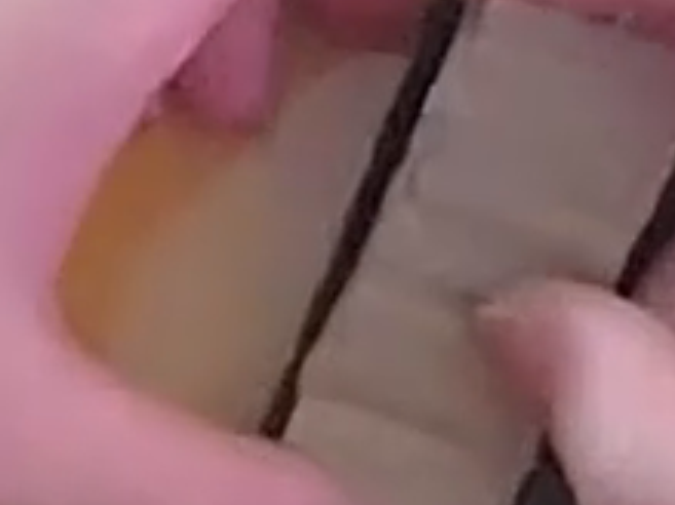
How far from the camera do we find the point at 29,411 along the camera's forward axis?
20.9cm

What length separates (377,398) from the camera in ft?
0.790

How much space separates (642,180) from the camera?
23.7 centimetres

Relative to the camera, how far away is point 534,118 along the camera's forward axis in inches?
9.24

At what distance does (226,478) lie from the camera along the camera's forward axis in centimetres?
22.4

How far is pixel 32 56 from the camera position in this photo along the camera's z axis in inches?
7.73

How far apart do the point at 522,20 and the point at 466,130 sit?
1.3 cm

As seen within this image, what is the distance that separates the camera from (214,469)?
22.3 centimetres

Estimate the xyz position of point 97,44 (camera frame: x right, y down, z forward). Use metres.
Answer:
(-0.022, -0.019, 0.201)

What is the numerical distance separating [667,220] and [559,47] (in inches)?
1.03

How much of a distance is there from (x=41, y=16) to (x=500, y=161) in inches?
2.39

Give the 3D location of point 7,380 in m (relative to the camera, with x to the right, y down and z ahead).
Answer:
(-0.031, 0.012, 0.206)

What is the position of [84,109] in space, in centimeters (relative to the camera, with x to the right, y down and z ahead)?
(-2.3, -1.3, 20.2)

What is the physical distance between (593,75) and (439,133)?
0.018 metres

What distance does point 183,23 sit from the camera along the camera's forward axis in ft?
0.685
